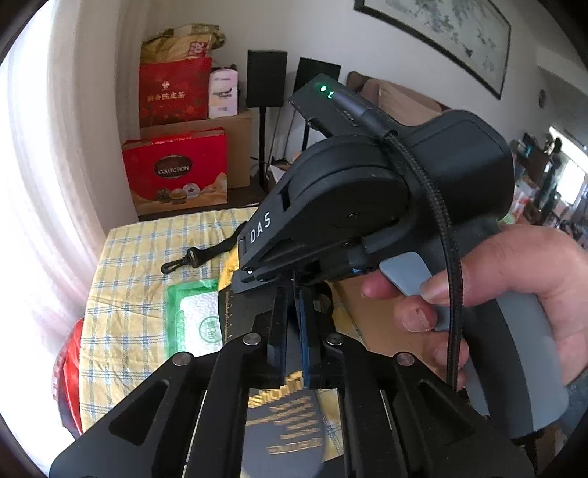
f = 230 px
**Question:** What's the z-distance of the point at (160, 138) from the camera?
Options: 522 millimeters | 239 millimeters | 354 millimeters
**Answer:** 522 millimeters

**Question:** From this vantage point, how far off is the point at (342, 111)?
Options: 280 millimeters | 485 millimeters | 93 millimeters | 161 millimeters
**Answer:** 93 millimeters

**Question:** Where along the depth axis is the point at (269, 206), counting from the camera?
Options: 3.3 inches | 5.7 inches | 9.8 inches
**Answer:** 3.3 inches

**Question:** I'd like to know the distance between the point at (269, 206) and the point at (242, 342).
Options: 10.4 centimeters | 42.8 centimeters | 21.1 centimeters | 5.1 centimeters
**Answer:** 5.1 centimeters

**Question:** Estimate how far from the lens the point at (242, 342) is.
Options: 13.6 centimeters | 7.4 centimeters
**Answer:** 7.4 centimeters

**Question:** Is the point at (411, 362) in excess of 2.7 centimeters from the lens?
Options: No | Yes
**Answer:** Yes

